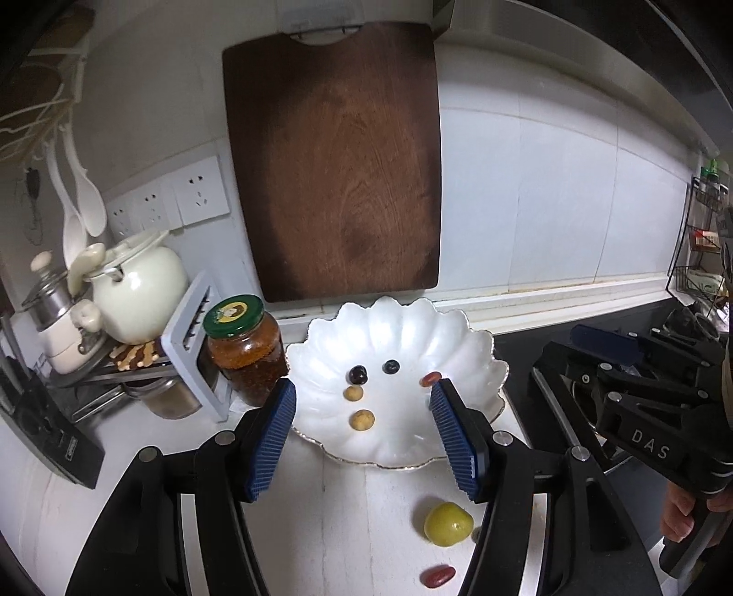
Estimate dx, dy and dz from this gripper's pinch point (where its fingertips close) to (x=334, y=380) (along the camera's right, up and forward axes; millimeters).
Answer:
(-41, -64, 264)

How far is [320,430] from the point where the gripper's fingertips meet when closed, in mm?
208

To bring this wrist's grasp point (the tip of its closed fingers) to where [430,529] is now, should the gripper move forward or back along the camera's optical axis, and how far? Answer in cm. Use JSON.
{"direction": "forward", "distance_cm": 6.6}

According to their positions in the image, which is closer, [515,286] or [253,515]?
[253,515]

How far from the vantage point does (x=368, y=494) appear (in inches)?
10.43

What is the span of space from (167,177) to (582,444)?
663 millimetres

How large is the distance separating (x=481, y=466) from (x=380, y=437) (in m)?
0.275

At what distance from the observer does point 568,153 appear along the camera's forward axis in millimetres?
319

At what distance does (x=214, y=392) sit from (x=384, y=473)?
0.251m

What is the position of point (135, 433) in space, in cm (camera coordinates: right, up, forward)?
(-38.4, -20.7, 32.4)

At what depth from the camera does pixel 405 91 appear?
26.1 centimetres

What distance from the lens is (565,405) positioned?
278 mm

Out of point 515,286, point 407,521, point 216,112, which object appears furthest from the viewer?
point 515,286

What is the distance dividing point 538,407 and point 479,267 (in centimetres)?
24.6

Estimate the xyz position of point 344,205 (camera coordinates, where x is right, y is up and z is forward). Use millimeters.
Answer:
(-23, 136, 344)

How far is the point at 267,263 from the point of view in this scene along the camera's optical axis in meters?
0.384

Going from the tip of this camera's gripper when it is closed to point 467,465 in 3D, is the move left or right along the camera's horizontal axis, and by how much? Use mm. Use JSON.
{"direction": "right", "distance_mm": 31}

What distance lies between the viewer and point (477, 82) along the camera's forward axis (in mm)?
267

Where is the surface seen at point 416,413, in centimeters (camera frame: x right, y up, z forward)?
(6.9, -13.2, 34.1)

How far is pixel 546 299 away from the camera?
1.551 ft

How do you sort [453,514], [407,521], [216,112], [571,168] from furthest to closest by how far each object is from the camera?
[571,168] > [216,112] > [407,521] > [453,514]

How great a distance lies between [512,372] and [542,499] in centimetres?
20.2

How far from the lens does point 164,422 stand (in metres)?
0.349

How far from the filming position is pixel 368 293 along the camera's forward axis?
1.376ft

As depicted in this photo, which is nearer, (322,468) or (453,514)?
(453,514)

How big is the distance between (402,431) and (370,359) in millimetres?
131

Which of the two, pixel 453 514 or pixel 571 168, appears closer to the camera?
pixel 453 514
